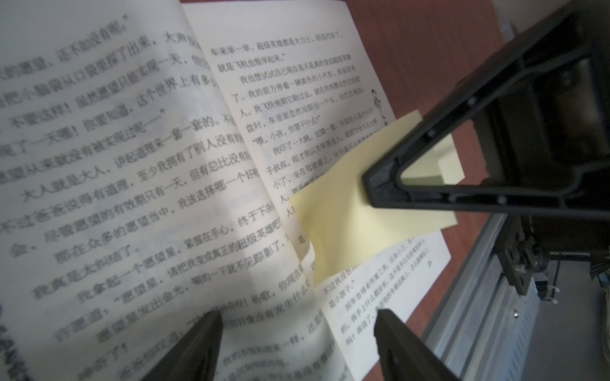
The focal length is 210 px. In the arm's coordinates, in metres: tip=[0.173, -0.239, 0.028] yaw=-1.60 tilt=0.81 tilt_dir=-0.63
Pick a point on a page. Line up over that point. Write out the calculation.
Page: pixel (143, 234)
Where the gripper would land: (278, 299)
Gap right in the image: about -0.063 m
Gap up in the image: about 0.033 m
Image right, in the arm's axes = (cos(yaw), sin(yaw)) = (cos(-1.60), sin(-1.60)) = (-0.029, -1.000)
Image up, in the arm's axes = (-sin(yaw), cos(yaw)) = (1.000, -0.029)
Move = gap right * image right + gap up * image up = -0.063 * (-0.029, -1.000) + 0.033 * (1.000, -0.029) = (0.035, 0.062) m
Target = tip + move = (0.173, -0.239) + (0.035, 0.062) = (0.208, -0.177) m
Length of the move = sqrt(0.035^2 + 0.062^2) = 0.071 m
Lined up before the move (within 0.02 m)? 0.071 >= 0.02, so no
